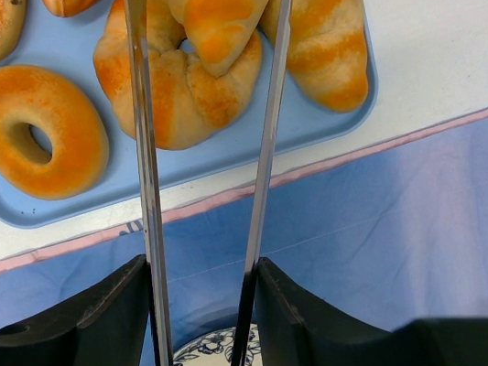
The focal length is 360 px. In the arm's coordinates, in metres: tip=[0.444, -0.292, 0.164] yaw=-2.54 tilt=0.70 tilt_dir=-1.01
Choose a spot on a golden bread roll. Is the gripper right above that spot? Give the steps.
Golden bread roll: at (216, 28)
Spot straight below the gripper: (203, 211)
Gap right in the image ≈ 0.007 m
Gap up in the image ≈ 0.111 m
Image right, in the arm's axes = (cos(yaw), sin(yaw)) = (cos(-2.54), sin(-2.54)) = (-0.824, -0.566)
Image up, in the arm's axes = (-sin(yaw), cos(yaw)) = (0.566, -0.824)
Move = gap right × image right + gap up × image up = 0.007 × (-0.824, -0.566) + 0.111 × (0.566, -0.824) = (0.057, -0.095) m
New position = tip + move = (0.444, -0.292) + (0.057, -0.095) = (0.501, -0.387) m
Distance to move = √(0.057² + (-0.095)²) = 0.111 m
Lined up (within 0.02 m)? 0.111 ≥ 0.02, so no
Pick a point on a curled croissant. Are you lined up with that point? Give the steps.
Curled croissant: at (175, 102)
Spot straight below the gripper: (203, 211)
Gap right in the image ≈ -0.018 m
Gap up in the image ≈ 0.075 m
Image right, in the arm's axes = (cos(yaw), sin(yaw)) = (cos(-2.54), sin(-2.54)) = (-0.824, -0.566)
Image up, in the arm's axes = (-sin(yaw), cos(yaw)) = (0.566, -0.824)
Move = gap right × image right + gap up × image up = -0.018 × (-0.824, -0.566) + 0.075 × (0.566, -0.824) = (0.057, -0.052) m
New position = tip + move = (0.444, -0.292) + (0.057, -0.052) = (0.501, -0.344) m
Distance to move = √(0.057² + (-0.052)²) = 0.077 m
Lined up (within 0.02 m)? 0.077 ≥ 0.02, so no
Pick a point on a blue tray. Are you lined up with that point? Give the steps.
Blue tray: at (10, 202)
Spot straight below the gripper: (203, 211)
Gap right in the image ≈ -0.153 m
Gap up in the image ≈ 0.005 m
Image right, in the arm's axes = (cos(yaw), sin(yaw)) = (cos(-2.54), sin(-2.54)) = (-0.824, -0.566)
Image up, in the arm's axes = (-sin(yaw), cos(yaw)) = (0.566, -0.824)
Move = gap right × image right + gap up × image up = -0.153 × (-0.824, -0.566) + 0.005 × (0.566, -0.824) = (0.129, 0.082) m
New position = tip + move = (0.444, -0.292) + (0.129, 0.082) = (0.573, -0.210) m
Distance to move = √(0.129² + 0.082²) = 0.153 m
Lined up (within 0.02 m)? 0.153 ≥ 0.02, so no
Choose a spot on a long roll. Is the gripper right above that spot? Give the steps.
Long roll: at (326, 47)
Spot straight below the gripper: (203, 211)
Gap right in the image ≈ 0.078 m
Gap up in the image ≈ 0.112 m
Image right, in the arm's axes = (cos(yaw), sin(yaw)) = (cos(-2.54), sin(-2.54)) = (-0.824, -0.566)
Image up, in the arm's axes = (-sin(yaw), cos(yaw)) = (0.566, -0.824)
Move = gap right × image right + gap up × image up = 0.078 × (-0.824, -0.566) + 0.112 × (0.566, -0.824) = (-0.001, -0.136) m
New position = tip + move = (0.444, -0.292) + (-0.001, -0.136) = (0.443, -0.428) m
Distance to move = √((-0.001)² + (-0.136)²) = 0.136 m
Lined up (within 0.02 m)? 0.136 ≥ 0.02, so no
